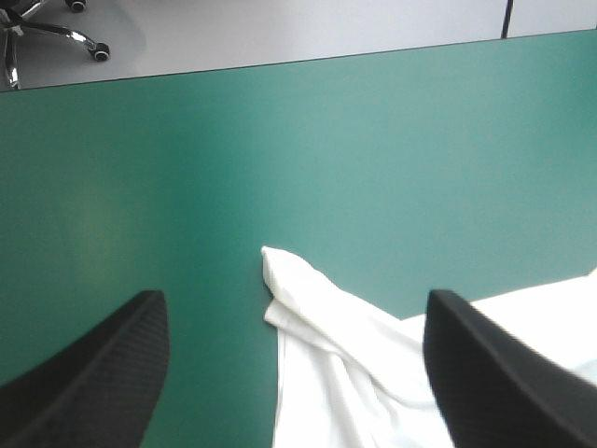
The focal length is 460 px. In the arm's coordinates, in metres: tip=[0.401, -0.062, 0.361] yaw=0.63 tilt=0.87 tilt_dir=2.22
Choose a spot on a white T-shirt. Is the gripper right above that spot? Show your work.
White T-shirt: at (355, 391)
Where the gripper would land: (307, 414)
Gap right in the picture ≈ 0.039 m
Gap up in the picture ≈ 0.015 m
Picture right, in the arm's axes = (cos(yaw), sin(yaw)) = (cos(0.63), sin(0.63)) = (0.808, 0.589)
Picture up, in the arm's axes = (-sin(yaw), cos(yaw)) = (-0.589, 0.808)
Move = gap right × picture right + gap up × picture up = 0.039 × (0.808, 0.589) + 0.015 × (-0.589, 0.808) = (0.023, 0.035) m
Target = tip + move = (0.401, -0.062) + (0.023, 0.035) = (0.424, -0.027) m
Length of the move = √(0.023² + 0.035²) = 0.042 m
Lined up (within 0.02 m)? 0.042 ≥ 0.02, so no
